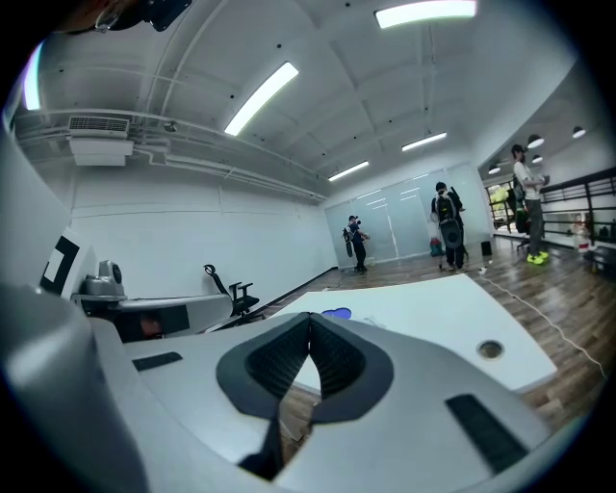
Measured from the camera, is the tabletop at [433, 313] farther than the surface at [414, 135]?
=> no
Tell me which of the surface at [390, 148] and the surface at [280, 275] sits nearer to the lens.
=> the surface at [280, 275]
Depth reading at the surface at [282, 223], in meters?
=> 3.70 m
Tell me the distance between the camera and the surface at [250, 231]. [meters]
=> 2.90 m
